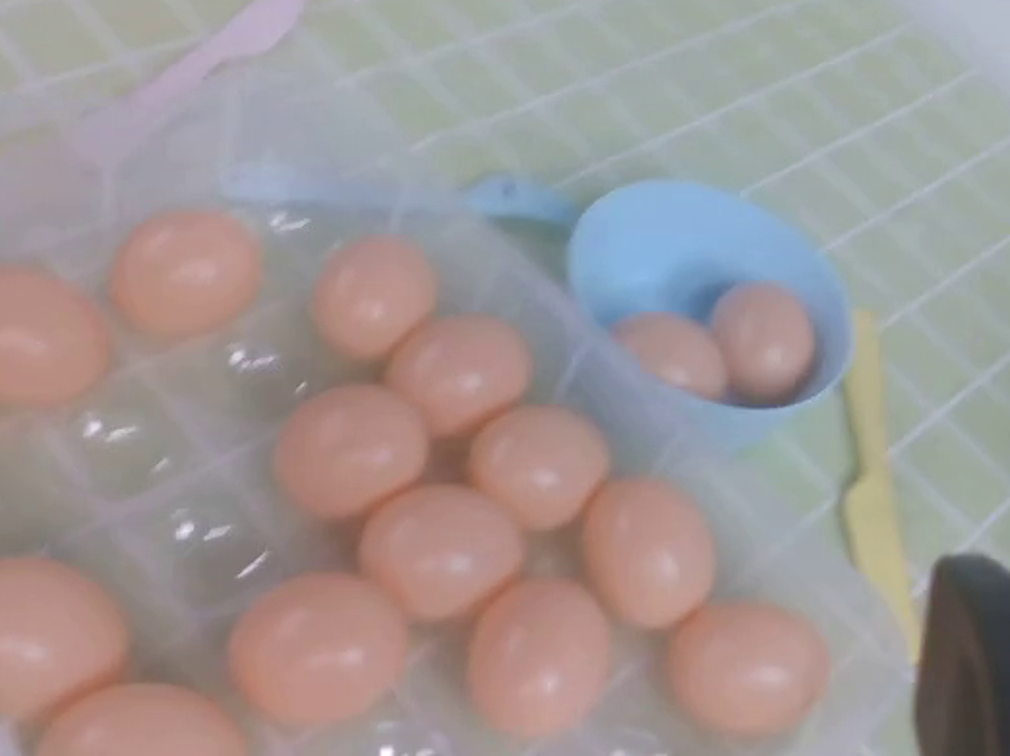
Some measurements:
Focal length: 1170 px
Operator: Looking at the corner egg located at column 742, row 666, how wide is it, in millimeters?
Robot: about 53 millimeters
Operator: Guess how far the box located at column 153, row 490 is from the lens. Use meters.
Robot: about 0.390 meters
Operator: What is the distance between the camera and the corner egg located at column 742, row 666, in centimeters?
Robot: about 38.0 centimeters
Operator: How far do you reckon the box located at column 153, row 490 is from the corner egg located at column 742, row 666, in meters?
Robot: about 0.202 meters
